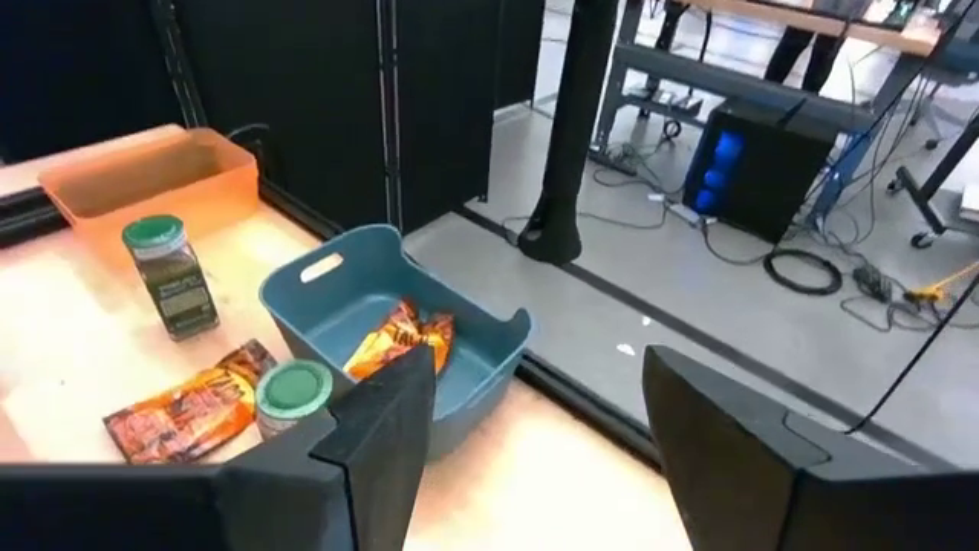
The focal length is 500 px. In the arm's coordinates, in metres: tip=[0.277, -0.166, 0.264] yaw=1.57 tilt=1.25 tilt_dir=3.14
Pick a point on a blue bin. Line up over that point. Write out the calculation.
Blue bin: pixel (334, 291)
Where the gripper would land: below the picture
Error right in the picture ~ -0.157 m
Error up in the picture ~ 0.281 m
Picture right, in the arm's axes = (cos(yaw), sin(yaw)) = (cos(1.57), sin(1.57)) = (0.001, 1.000)
Picture up, in the arm's axes = (-sin(yaw), cos(yaw)) = (-1.000, 0.001)
Move = error right * picture right + error up * picture up = -0.157 * (0.001, 1.000) + 0.281 * (-1.000, 0.001) = (-0.281, -0.157) m
New position = tip + move = (0.277, -0.166) + (-0.281, -0.157) = (-0.004, -0.323) m
Length of the move = sqrt((-0.281)**2 + (-0.157)**2) = 0.322 m
Lined up before moving (within 0.02 m)? 0.322 >= 0.02, so no
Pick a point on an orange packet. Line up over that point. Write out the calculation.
Orange packet: pixel (181, 423)
Where the gripper would land: below the picture
Error right in the picture ~ -0.242 m
Error up in the picture ~ 0.145 m
Picture right, in the arm's axes = (cos(yaw), sin(yaw)) = (cos(1.57), sin(1.57)) = (0.001, 1.000)
Picture up, in the arm's axes = (-sin(yaw), cos(yaw)) = (-1.000, 0.001)
Move = error right * picture right + error up * picture up = -0.242 * (0.001, 1.000) + 0.145 * (-1.000, 0.001) = (-0.145, -0.242) m
New position = tip + move = (0.277, -0.166) + (-0.145, -0.242) = (0.132, -0.408) m
Length of the move = sqrt((-0.145)**2 + (-0.242)**2) = 0.282 m
Lined up before moving (within 0.02 m)? 0.282 >= 0.02, so no
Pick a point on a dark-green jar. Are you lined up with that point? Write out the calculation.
Dark-green jar: pixel (155, 236)
Where the gripper would land: below the picture
Error right in the picture ~ -0.278 m
Error up in the picture ~ 0.249 m
Picture right, in the arm's axes = (cos(yaw), sin(yaw)) = (cos(1.57), sin(1.57)) = (0.001, 1.000)
Picture up, in the arm's axes = (-sin(yaw), cos(yaw)) = (-1.000, 0.001)
Move = error right * picture right + error up * picture up = -0.278 * (0.001, 1.000) + 0.249 * (-1.000, 0.001) = (-0.249, -0.278) m
New position = tip + move = (0.277, -0.166) + (-0.249, -0.278) = (0.028, -0.444) m
Length of the move = sqrt((-0.249)**2 + (-0.278)**2) = 0.373 m
Lined up (within 0.02 m)? 0.373 >= 0.02, so no
